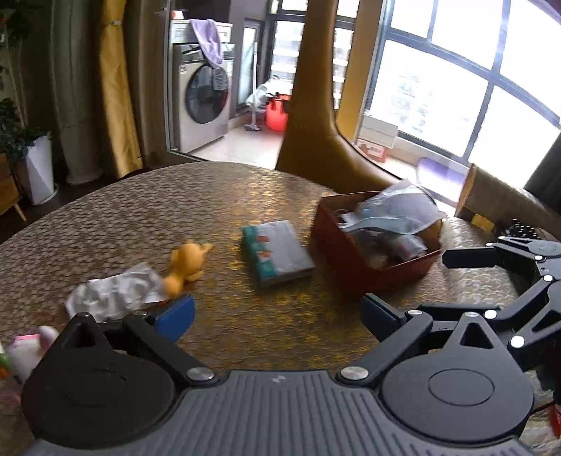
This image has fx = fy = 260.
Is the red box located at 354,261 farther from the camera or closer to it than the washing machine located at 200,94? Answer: Closer
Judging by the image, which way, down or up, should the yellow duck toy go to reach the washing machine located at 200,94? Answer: Up
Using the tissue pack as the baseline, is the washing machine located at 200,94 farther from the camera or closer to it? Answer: Farther
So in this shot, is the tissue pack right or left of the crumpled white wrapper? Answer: Right
